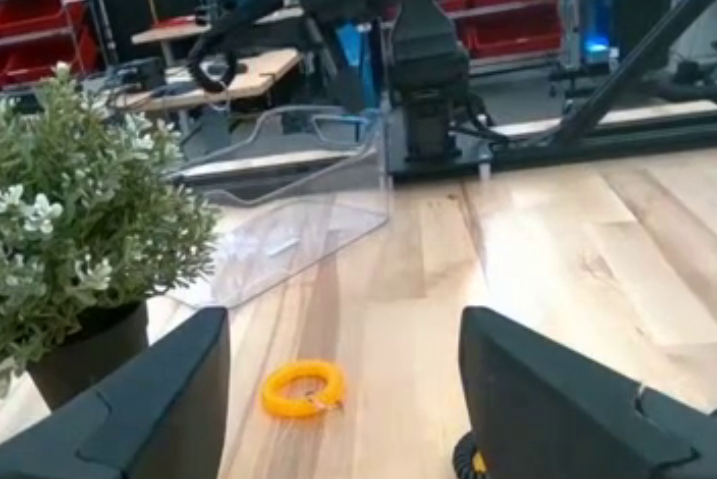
Q1. left or right of the jaws: the plant
A1. Left.

Q2. Along the line the hand is pointing, how far ahead of the fingertips does the plant lie in millimeters? No need to be exact. Don't use digits.
A2. Two hundred four millimetres.

